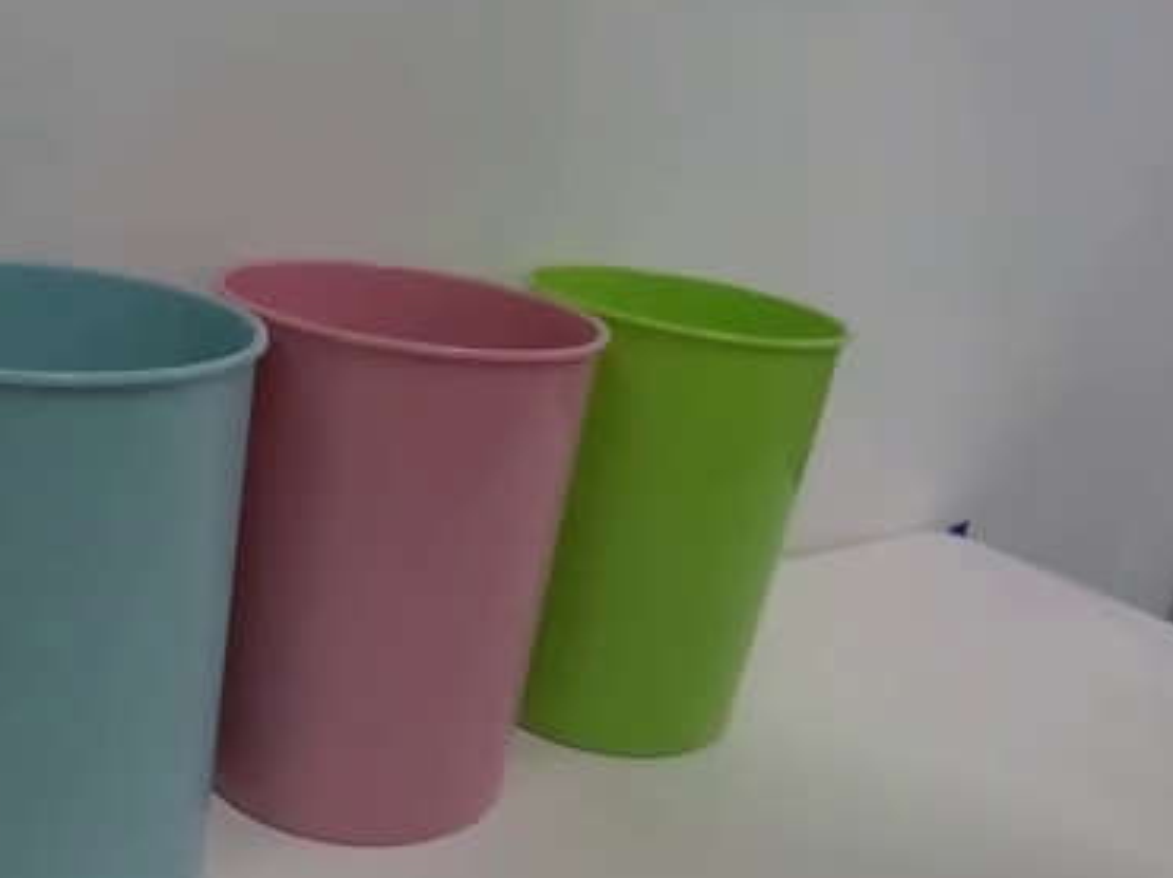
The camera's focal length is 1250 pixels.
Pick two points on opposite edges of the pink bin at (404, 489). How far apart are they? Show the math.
Actual span ≈ 26.5 cm
Opposite edges: (408, 842), (412, 271)
Apparent span = √((412 - 408)² + (842 - 271)²) = 571 px
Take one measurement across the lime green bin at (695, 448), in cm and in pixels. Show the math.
Actual span ≈ 26.1 cm
Opposite edges: (679, 753), (690, 281)
Apparent span = √((690 - 679)² + (753 - 281)²) = 472 px
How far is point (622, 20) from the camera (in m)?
0.63
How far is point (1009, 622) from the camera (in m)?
0.90
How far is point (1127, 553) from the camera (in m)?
1.32
